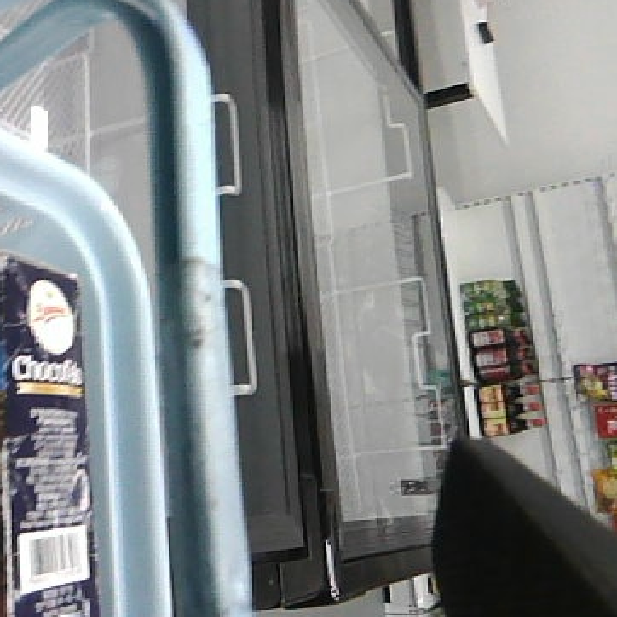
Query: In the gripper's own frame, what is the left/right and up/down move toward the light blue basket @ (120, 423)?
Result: left 0.029 m / down 0.090 m
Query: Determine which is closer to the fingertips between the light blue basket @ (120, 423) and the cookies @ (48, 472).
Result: cookies
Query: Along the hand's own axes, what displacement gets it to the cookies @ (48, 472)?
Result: left 0.044 m / down 0.069 m / forward 0.106 m
